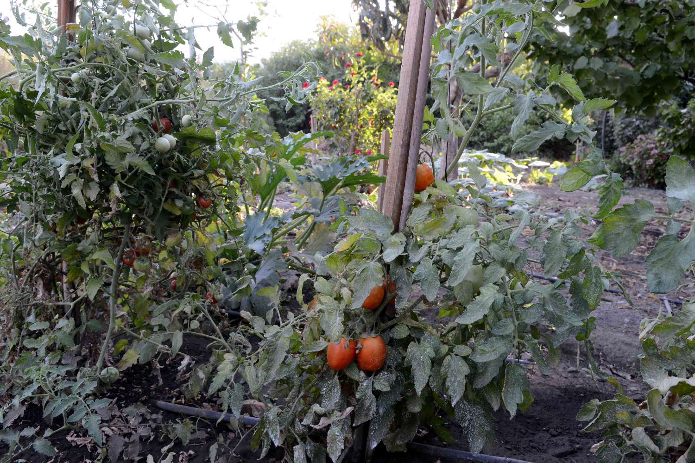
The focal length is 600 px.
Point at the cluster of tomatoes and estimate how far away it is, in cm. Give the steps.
Pixel: (369, 344)
Edge pixels: (341, 369), (392, 280)
Size in pixels = √((392 - 341)² + (369 - 280)²) = 103 px
True size ≈ 26.2 cm
Distance from the camera = focal length · true size / size in pixels = 600 · 26.2 / 103 = 152.6 cm
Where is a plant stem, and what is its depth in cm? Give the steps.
Pixel: (114, 297)
Edge pixels: (97, 373), (126, 223)
Size in pixels = √((126 - 97)² + (373 - 223)²) = 153 px
True size ≈ 46.2 cm
Distance from the camera = focal length · true size / size in pixels = 600 · 46.2 / 153 = 181.2 cm
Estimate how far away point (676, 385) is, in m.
1.38
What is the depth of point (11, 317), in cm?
185.0
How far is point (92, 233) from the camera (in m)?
1.82
